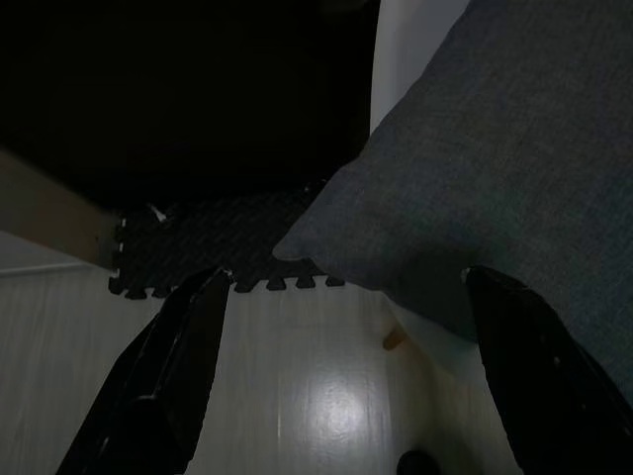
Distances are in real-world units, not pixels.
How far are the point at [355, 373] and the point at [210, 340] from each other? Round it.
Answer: Roughly 65 centimeters.
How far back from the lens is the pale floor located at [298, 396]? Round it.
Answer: It's roughly 70 centimeters from the lens.
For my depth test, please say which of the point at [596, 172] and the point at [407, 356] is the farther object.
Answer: The point at [407, 356], it's more distant.
